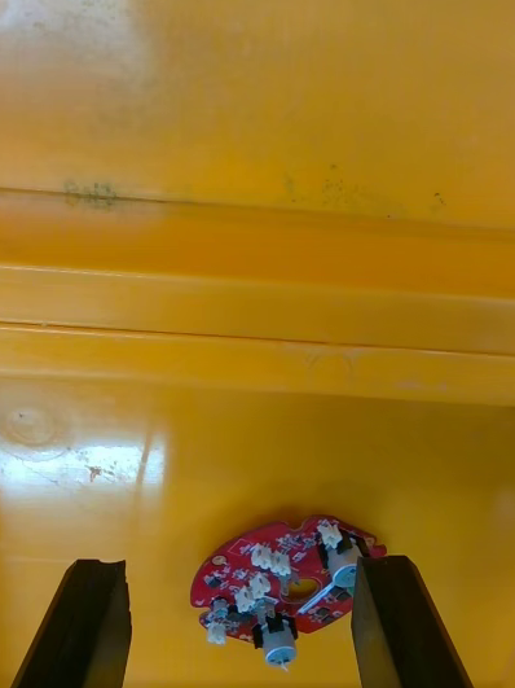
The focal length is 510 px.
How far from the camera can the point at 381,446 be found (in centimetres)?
22.3

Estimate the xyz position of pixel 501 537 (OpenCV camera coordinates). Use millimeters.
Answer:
(119, 94, 251)

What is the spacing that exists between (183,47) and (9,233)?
78mm

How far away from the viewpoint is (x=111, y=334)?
0.123 meters

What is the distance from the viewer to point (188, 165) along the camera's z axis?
0.168 meters

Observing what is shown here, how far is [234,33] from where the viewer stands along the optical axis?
152 millimetres

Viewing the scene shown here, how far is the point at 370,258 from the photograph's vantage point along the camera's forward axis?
145mm

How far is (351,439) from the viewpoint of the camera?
0.723 feet

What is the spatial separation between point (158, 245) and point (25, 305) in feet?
0.123

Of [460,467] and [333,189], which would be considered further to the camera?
[460,467]

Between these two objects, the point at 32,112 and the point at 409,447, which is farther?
the point at 409,447

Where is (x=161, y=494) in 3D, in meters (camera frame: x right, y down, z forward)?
(-0.043, 0.067, 0.228)

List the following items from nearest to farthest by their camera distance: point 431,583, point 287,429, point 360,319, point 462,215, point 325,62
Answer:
point 360,319, point 325,62, point 462,215, point 287,429, point 431,583

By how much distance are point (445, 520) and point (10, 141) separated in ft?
0.790

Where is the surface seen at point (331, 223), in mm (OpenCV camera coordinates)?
(26, -42, 176)

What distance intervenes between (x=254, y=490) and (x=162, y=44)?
17.7 centimetres

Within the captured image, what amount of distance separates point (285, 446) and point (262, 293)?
115 millimetres

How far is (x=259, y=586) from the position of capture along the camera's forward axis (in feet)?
0.762

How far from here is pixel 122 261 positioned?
4.81 inches

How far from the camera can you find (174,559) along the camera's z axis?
0.808ft

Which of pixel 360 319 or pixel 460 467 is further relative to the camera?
pixel 460 467

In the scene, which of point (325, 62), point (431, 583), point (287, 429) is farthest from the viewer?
point (431, 583)

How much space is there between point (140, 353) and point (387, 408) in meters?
0.125
